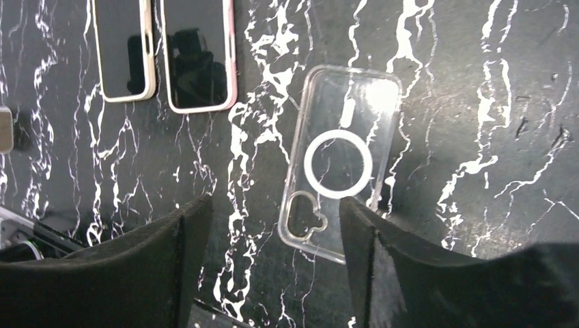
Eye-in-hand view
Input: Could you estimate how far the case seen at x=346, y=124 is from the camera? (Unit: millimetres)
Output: ~237 millimetres
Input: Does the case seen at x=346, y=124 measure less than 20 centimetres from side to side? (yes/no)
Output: yes
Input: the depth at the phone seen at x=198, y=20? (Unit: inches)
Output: ~10.6 inches
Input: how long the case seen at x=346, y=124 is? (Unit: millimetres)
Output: ~158 millimetres
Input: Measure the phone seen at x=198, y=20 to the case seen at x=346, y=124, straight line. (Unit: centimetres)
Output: ~16.7 centimetres
